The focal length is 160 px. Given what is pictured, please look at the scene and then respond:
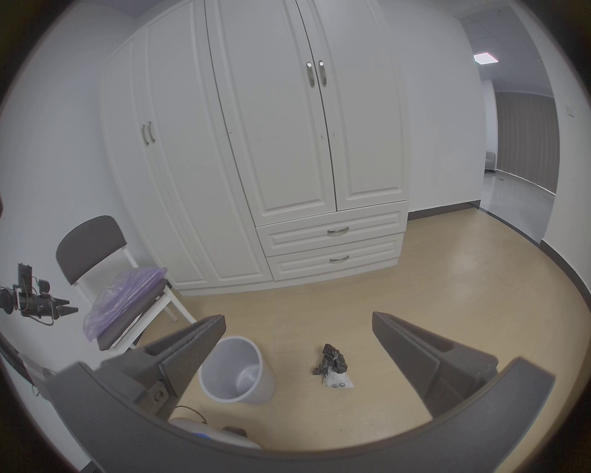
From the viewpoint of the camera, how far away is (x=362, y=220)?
760mm

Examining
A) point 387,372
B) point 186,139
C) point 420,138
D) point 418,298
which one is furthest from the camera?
point 420,138

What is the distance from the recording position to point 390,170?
0.644 metres

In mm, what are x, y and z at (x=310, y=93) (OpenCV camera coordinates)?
(60, -556, 492)

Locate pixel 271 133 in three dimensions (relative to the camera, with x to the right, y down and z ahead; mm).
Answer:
(-93, -413, 569)

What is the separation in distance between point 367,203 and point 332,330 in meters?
0.625

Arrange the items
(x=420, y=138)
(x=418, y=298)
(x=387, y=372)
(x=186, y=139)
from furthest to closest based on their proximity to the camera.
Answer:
(x=420, y=138) > (x=418, y=298) > (x=186, y=139) > (x=387, y=372)

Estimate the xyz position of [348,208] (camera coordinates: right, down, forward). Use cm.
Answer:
(25.4, -13.8, 73.4)

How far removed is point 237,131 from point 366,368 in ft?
3.547

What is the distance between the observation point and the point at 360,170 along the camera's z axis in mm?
648

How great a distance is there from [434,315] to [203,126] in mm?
1364

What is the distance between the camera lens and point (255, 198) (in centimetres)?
70.3

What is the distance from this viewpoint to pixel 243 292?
3.324ft

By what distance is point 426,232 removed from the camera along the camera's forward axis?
114.7 cm

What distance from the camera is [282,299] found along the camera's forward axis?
909 mm

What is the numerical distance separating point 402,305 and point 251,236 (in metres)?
0.854

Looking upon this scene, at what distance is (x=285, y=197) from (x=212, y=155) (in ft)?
1.229

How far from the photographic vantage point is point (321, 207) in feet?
2.396

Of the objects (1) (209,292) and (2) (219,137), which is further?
(1) (209,292)

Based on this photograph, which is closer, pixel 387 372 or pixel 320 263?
pixel 387 372

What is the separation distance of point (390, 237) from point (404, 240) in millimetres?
465

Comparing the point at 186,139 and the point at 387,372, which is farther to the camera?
the point at 186,139

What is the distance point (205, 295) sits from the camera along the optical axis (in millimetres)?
1031
